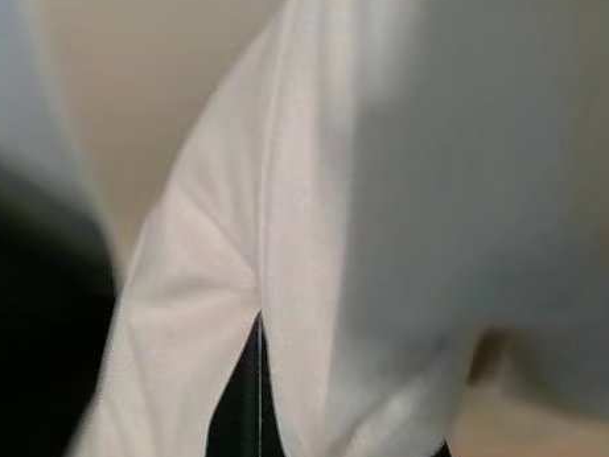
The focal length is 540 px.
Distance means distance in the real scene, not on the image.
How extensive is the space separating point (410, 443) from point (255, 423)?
19mm

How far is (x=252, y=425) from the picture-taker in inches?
2.71

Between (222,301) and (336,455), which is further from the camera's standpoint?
(222,301)

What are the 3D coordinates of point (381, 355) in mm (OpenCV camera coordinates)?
(9, 14, 61)

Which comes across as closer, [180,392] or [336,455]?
[336,455]

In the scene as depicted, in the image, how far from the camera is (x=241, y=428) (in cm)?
6.9

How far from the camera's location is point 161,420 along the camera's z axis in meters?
0.12

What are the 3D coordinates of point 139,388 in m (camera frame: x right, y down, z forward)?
(-0.043, 0.042, 0.136)

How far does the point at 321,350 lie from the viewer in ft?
0.21

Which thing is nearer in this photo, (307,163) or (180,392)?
(307,163)

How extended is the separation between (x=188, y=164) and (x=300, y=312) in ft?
0.34

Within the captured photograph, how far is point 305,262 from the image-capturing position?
0.218 feet

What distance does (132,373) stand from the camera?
14.0 centimetres

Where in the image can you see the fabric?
(367, 192)

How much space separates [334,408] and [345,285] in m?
0.02

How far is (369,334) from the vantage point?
0.06m

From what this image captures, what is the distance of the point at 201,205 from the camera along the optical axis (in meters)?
0.15
